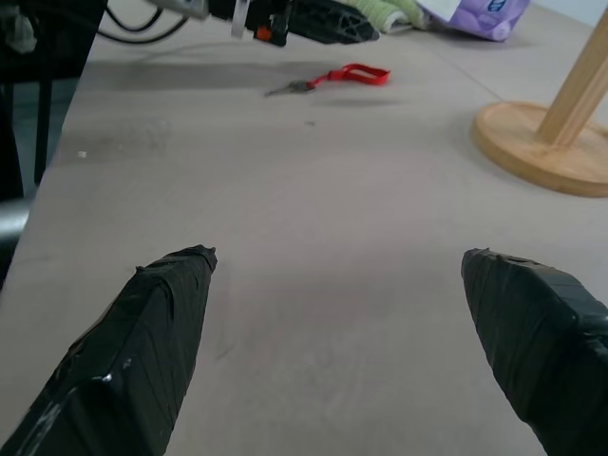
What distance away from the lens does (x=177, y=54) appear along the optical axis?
38.0 cm

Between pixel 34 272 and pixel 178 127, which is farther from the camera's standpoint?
pixel 178 127

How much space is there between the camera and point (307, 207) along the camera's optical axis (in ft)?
0.745

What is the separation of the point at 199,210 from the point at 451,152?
19.7cm

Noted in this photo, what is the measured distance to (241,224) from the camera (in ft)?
0.695

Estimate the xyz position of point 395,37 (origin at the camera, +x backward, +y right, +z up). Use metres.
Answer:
(-0.498, 0.129, 0.254)

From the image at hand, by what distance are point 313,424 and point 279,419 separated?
0.012 metres

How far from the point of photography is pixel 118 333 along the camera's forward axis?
0.061 metres

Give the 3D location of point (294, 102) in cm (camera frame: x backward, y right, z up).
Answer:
(-32.6, -0.4, 10.9)

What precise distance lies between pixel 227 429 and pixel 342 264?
9.5cm

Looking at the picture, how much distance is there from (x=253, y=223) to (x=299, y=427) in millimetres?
111

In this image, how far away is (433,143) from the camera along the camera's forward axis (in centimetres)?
29.7

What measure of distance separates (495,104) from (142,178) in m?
0.306

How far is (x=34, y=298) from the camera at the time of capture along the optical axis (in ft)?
0.542

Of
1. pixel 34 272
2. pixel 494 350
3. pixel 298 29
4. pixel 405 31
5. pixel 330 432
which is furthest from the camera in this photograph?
pixel 405 31

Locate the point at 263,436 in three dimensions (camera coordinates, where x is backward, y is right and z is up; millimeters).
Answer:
(-131, -12, -74)

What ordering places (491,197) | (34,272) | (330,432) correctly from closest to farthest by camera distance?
(330,432), (34,272), (491,197)

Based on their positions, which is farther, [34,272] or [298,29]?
[298,29]

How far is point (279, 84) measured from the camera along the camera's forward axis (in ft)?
1.148

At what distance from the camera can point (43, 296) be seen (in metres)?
0.167

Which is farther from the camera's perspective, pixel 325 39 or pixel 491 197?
pixel 325 39

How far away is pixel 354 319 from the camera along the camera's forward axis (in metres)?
0.171

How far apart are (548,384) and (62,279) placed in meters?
0.189
